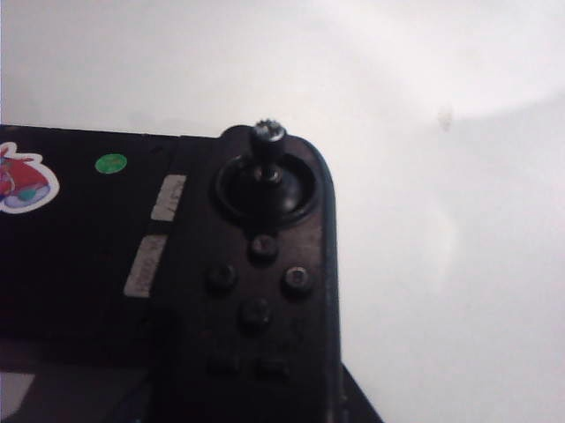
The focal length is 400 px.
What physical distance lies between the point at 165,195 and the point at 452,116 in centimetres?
14.3

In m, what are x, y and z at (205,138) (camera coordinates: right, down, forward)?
(-0.030, -0.026, 0.145)

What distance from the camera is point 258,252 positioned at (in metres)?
0.097

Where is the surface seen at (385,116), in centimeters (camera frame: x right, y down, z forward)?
(4.7, -4.5, 19.4)

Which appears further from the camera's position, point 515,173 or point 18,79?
point 18,79

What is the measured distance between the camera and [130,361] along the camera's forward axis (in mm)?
99

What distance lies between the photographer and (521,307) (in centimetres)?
14.2

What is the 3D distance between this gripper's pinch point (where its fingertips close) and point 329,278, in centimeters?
2.8

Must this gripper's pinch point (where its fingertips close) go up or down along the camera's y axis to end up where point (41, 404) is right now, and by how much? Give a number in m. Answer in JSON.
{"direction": "down", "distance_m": 0.020}

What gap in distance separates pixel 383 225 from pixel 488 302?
46 mm

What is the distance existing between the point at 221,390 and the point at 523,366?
0.105m

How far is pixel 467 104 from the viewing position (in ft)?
0.661

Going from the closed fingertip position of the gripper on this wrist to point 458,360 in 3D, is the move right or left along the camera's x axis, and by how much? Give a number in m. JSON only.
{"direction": "right", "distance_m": 0.064}

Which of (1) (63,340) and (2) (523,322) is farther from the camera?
(2) (523,322)

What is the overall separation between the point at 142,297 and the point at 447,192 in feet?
0.417

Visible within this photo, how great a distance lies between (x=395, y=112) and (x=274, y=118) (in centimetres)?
5.9

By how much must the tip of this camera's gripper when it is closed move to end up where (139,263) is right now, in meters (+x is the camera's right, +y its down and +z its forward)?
(-0.032, -0.022, 0.014)

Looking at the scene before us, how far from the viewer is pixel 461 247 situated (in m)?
0.155

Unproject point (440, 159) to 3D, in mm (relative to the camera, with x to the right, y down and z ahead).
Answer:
(69, -23, 180)

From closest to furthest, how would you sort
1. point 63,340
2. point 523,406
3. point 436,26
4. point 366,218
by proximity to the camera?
1. point 63,340
2. point 523,406
3. point 366,218
4. point 436,26

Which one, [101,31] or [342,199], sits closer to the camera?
[342,199]

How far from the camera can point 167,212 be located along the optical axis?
122 millimetres

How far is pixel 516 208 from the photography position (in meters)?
0.166

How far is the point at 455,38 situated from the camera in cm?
23.3

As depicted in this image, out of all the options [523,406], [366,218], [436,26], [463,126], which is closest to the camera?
[523,406]

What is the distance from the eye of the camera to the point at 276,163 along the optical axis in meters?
0.117

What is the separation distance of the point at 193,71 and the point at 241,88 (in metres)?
0.028
